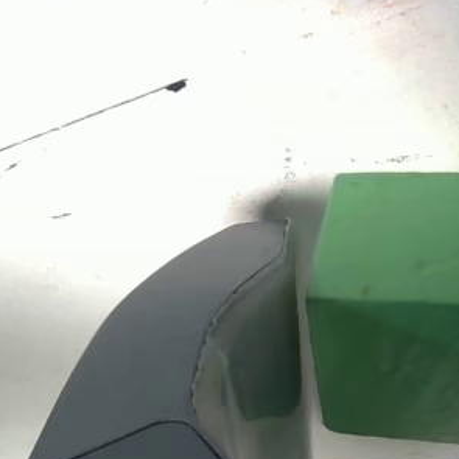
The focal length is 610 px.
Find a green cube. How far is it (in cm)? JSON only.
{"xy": [428, 308], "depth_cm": 9.7}
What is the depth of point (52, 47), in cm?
12.4
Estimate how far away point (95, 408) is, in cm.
7.8
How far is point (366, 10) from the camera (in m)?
0.108
